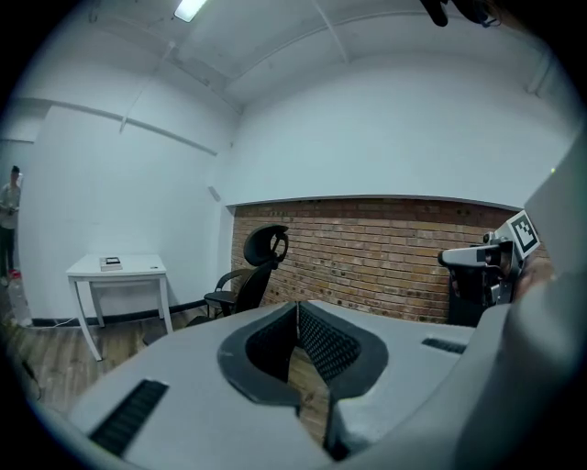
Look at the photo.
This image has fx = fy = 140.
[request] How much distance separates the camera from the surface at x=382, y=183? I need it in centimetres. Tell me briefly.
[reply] The depth of the surface at x=382, y=183 is 82.2 cm.
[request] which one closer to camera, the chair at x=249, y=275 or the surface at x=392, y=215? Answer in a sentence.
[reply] Comparing how far the chair at x=249, y=275 and the surface at x=392, y=215 are from the camera, the nearer is the chair at x=249, y=275.
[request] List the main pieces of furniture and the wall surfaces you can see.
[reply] White table, black office chair, white walls, brick wall section
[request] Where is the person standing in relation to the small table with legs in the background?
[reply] The person is standing to the left of the table, at the edge of the view.
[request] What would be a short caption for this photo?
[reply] Wide-angle gripper view of a sparse room
